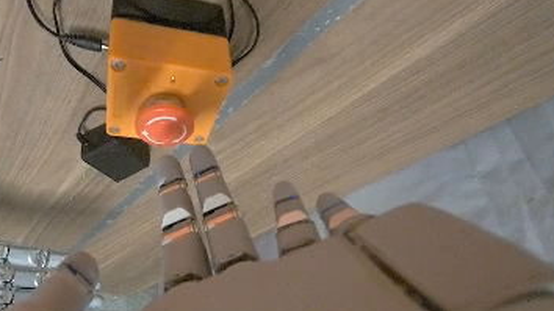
Input: Which is nearest the camera out of the red button at (160, 128) and the spot at (329, 64)?
Output: the red button at (160, 128)
Input: what depth is the spot at (371, 28) at
Output: 12.1 in
Input: the camera and the spot at (443, 157) more than 8 in apart?
Output: yep
Input: Which of these is closer to the viewer: the spot at (238, 88) or the orange box at (166, 63)?
Output: the orange box at (166, 63)
Input: For this image, determine the depth of the spot at (545, 107).
Output: 17.0 in
Input: What distance is the spot at (163, 89) from the camera at?
Output: 8.7 in
Input: Straight-line distance, the red button at (160, 128) to the spot at (371, 28)?
Output: 7.2 in
Input: If I drew a straight line from the orange box at (166, 63) to the spot at (545, 107), how long would it be?
Output: 15.6 in
